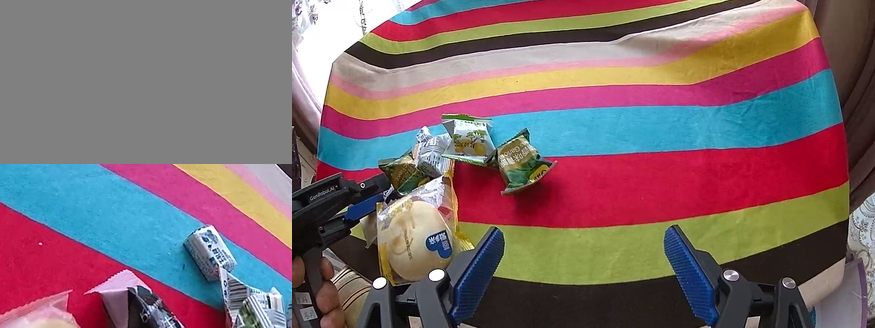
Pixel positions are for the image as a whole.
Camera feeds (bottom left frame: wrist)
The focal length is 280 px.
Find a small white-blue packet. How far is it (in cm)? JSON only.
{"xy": [210, 253], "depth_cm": 17.8}
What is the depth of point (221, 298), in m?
0.19
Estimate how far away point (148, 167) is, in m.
0.20
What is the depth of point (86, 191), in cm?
16.3
